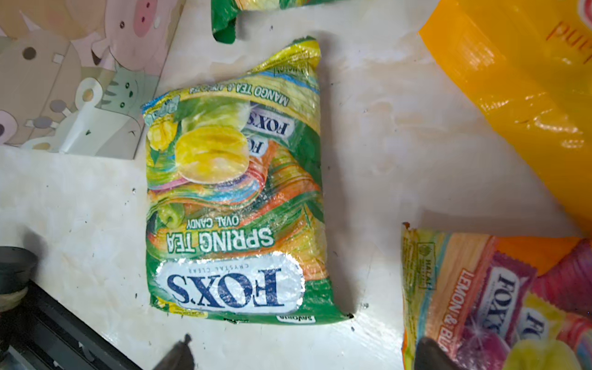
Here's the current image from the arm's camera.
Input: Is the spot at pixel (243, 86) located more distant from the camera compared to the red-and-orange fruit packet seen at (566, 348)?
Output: yep
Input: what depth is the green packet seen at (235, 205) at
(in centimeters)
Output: 17.2cm
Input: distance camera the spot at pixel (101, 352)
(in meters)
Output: 0.259m
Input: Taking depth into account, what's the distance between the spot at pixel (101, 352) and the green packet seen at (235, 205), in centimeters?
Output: 19.3cm
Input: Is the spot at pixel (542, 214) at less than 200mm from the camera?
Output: yep
